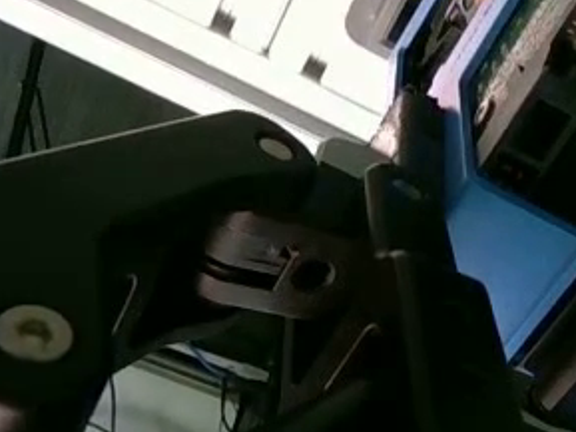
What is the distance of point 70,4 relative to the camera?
334 mm

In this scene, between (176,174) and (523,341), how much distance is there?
0.07 meters

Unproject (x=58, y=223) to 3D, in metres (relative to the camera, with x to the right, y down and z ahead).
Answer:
(-0.023, 0.001, 0.086)

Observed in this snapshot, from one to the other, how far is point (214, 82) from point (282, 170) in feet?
0.79

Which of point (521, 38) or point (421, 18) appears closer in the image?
point (521, 38)

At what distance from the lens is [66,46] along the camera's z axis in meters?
0.34

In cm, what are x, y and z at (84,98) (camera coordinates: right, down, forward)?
(-29.3, -17.3, 123.6)

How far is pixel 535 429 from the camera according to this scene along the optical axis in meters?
0.09

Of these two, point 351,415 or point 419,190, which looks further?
point 419,190

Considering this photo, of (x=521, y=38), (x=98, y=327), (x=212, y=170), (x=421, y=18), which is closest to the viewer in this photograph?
(x=98, y=327)

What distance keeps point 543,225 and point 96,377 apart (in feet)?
0.24

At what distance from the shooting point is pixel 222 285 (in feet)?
0.35

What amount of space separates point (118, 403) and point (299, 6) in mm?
1141

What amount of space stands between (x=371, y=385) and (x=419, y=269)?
0.02 m

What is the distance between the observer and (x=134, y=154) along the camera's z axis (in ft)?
0.33

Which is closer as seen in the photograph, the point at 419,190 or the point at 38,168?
the point at 38,168

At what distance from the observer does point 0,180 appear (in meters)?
0.09

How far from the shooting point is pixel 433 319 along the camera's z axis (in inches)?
3.36

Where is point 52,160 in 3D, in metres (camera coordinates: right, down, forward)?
(-0.026, -0.006, 0.094)

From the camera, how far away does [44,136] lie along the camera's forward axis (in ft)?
3.91

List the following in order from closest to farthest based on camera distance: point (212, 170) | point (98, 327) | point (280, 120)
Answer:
point (98, 327), point (212, 170), point (280, 120)

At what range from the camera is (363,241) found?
10.7cm
